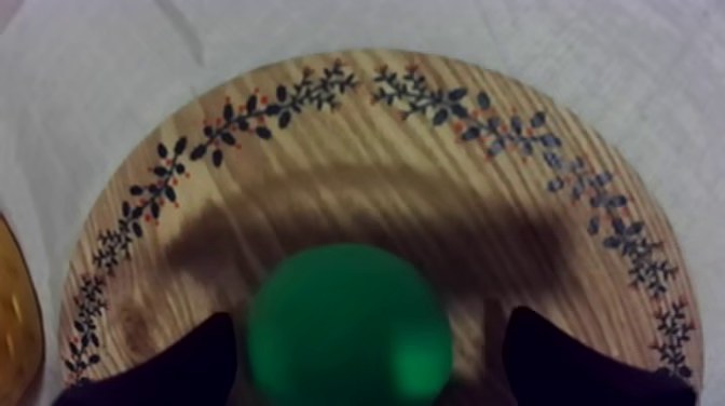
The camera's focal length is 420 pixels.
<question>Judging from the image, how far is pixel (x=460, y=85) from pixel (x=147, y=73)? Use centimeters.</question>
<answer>16.8 centimeters</answer>
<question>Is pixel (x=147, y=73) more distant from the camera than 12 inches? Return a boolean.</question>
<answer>False</answer>
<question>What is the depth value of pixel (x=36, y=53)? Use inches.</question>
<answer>8.9 inches</answer>
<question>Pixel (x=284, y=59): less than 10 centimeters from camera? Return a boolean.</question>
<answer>False</answer>
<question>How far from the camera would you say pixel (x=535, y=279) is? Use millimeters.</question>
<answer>157 millimeters</answer>
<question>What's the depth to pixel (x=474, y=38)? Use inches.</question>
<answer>7.0 inches</answer>
